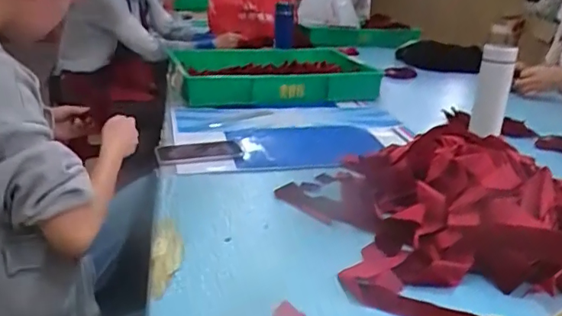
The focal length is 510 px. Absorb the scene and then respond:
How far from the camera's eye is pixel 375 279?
0.619 m

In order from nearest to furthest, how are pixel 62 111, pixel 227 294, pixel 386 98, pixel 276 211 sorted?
1. pixel 227 294
2. pixel 276 211
3. pixel 62 111
4. pixel 386 98

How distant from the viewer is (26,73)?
69.2cm

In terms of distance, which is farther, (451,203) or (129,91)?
(129,91)

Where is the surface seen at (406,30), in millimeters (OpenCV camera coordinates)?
(566, -577, 2290)

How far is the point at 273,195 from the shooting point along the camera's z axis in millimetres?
839

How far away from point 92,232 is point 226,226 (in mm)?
193

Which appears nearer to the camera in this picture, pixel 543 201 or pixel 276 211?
pixel 543 201

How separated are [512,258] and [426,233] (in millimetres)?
117

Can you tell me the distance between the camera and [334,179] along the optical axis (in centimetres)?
89.6

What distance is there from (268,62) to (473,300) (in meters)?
0.989

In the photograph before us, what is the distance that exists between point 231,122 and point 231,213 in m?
0.429

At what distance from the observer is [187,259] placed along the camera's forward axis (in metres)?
0.641

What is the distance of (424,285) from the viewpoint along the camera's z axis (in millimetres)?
610

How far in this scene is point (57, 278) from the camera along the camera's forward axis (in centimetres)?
83.6

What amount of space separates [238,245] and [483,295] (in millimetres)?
312

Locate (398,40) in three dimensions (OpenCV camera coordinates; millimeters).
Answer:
(528, -528, 2287)

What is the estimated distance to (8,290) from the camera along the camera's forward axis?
2.475 feet

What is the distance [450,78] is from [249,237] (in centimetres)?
152.4

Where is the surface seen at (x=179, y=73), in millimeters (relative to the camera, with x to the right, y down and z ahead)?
(-259, -214, 1290)

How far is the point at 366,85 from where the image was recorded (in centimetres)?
133.0

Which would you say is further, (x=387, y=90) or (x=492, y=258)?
(x=387, y=90)

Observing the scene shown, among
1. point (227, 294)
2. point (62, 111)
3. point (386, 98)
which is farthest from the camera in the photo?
point (386, 98)
